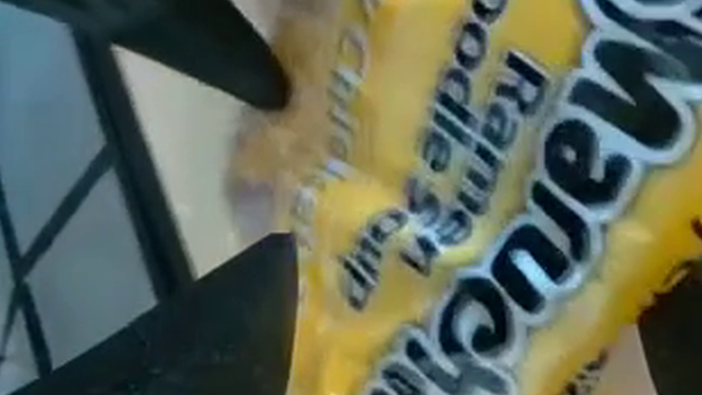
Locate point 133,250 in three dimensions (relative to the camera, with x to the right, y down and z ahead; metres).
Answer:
(-0.069, 0.016, 0.243)

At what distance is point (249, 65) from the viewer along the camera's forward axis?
148 mm

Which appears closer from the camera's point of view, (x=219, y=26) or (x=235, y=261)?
(x=235, y=261)

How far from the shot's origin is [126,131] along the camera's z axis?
24.9 centimetres

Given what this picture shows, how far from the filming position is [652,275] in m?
0.084

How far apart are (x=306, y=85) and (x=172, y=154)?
10.3 centimetres

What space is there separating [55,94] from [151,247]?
202.3 cm

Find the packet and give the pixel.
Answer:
(602, 131)

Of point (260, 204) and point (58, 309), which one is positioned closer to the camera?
point (260, 204)

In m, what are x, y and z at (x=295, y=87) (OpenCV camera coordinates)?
(-0.011, -0.022, 0.147)

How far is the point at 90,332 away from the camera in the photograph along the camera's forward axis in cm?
191.5

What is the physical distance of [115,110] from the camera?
10.06 inches

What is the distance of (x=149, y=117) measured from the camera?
240 millimetres

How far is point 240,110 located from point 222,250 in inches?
1.56

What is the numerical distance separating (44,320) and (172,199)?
203.5 centimetres

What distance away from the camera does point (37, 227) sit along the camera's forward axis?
7.024 ft

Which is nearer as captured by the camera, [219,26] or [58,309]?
[219,26]

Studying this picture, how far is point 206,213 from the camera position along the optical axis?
21.9 cm
